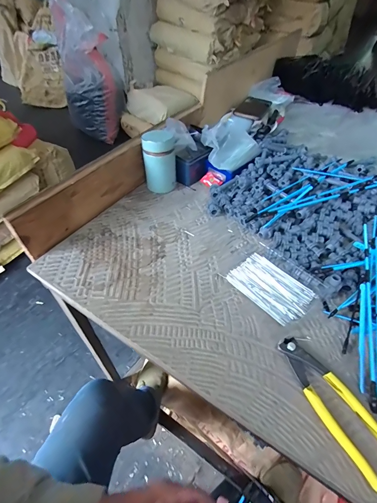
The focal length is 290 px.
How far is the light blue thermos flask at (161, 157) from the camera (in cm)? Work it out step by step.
Edge pixels: (158, 129), (159, 194)
Real span ≈ 13.7 cm
Span in pixels = √((159 - 158)² + (194 - 129)²) = 65 px
Distance = focal length × real span / span in pixels = 290 × 13.7 / 65 = 61.1 cm
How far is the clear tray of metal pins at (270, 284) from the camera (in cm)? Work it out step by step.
Edge pixels: (235, 252), (308, 311)
Real span ≈ 14.9 cm
Span in pixels = √((308 - 235)² + (311 - 252)²) = 94 px
Distance = focal length × real span / span in pixels = 290 × 14.9 / 94 = 46.0 cm
